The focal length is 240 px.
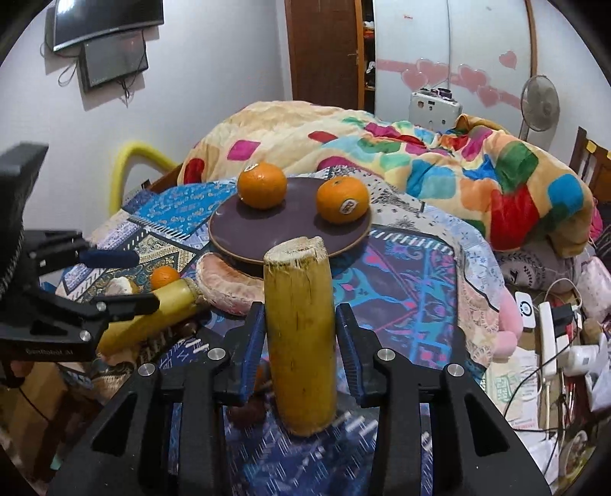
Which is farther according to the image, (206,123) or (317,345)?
(206,123)

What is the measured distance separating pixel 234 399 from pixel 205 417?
0.016 meters

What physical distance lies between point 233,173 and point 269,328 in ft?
1.852

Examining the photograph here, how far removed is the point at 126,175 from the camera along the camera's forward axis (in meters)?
1.025

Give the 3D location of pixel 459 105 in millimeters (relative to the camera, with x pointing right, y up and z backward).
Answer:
(1083, 993, -1076)

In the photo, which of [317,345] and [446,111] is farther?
[446,111]

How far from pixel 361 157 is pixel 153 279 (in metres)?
0.498

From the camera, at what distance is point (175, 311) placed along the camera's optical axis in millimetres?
165

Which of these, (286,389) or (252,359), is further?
(286,389)

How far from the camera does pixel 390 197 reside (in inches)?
14.12

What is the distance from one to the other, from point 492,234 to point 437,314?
0.362 meters

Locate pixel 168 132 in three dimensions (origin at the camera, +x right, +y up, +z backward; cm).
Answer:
(-83.4, 77.4, -120.6)

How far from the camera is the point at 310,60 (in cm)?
197.0

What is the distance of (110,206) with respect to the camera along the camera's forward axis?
0.979m

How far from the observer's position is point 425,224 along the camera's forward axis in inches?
10.35

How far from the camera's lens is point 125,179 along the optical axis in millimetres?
1031

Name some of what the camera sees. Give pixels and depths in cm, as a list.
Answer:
- dark purple plate (244,237): 26.7 cm

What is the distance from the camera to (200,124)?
1441mm
